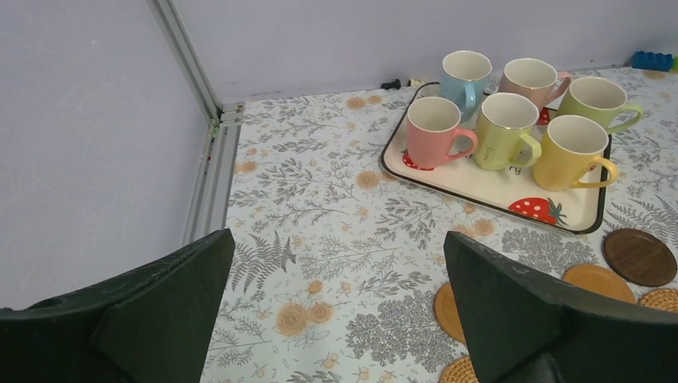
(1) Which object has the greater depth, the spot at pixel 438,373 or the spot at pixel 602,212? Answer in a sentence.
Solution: Of the pair the spot at pixel 438,373 and the spot at pixel 602,212, the one farther out is the spot at pixel 602,212.
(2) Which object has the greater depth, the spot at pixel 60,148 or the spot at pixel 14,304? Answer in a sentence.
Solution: Of the pair the spot at pixel 60,148 and the spot at pixel 14,304, the one farther out is the spot at pixel 60,148.
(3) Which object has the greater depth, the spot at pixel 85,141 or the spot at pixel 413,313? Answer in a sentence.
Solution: Of the pair the spot at pixel 85,141 and the spot at pixel 413,313, the one farther out is the spot at pixel 413,313.
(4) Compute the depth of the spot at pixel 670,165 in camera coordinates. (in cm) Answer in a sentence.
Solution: The distance from the camera to the spot at pixel 670,165 comes out to 59.6 cm.
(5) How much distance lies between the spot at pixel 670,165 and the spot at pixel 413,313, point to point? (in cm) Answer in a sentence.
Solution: The vector from the spot at pixel 670,165 to the spot at pixel 413,313 has a length of 51.4 cm.
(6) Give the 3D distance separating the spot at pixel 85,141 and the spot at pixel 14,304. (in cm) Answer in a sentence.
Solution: distance from the spot at pixel 85,141 to the spot at pixel 14,304 is roughly 18.9 cm
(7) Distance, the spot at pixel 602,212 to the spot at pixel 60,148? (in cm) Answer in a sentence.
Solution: Measured in 3D, the distance from the spot at pixel 602,212 to the spot at pixel 60,148 is 71.6 cm.
